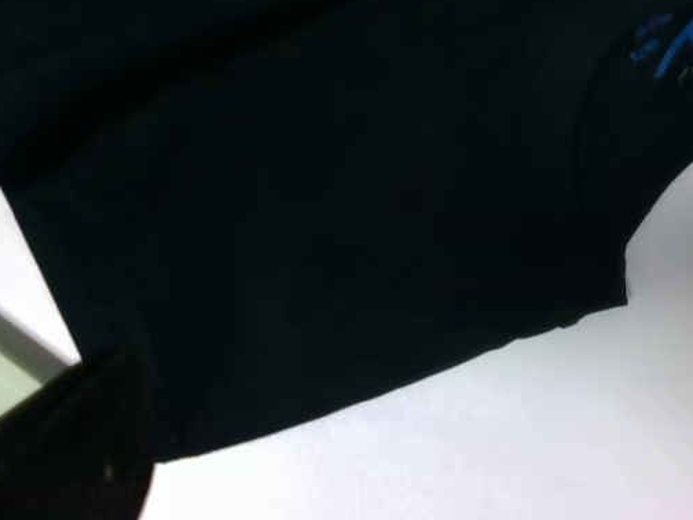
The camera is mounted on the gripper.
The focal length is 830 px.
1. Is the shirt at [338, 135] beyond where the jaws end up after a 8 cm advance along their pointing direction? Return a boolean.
true
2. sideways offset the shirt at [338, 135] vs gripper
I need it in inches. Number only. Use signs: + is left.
1.6
